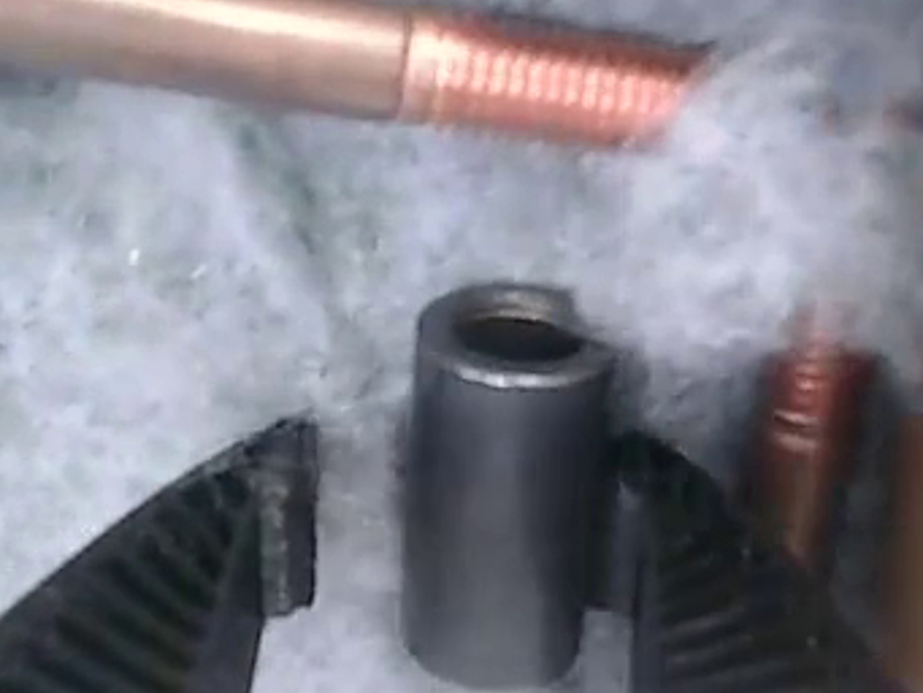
**Question:** Planning a pinch grasp: is the dark sleeve narrower than the 0.3 inches finger gap? True or false?
**Answer:** false

**Question:** Quick question, how long is the dark sleeve? Reply in plain English.
**Answer:** I'd say 1.5 inches.

**Question:** camera to the copper bolt distance pls
Reply in plain English.
**Answer:** It's roughly 3.8 inches from the lens.

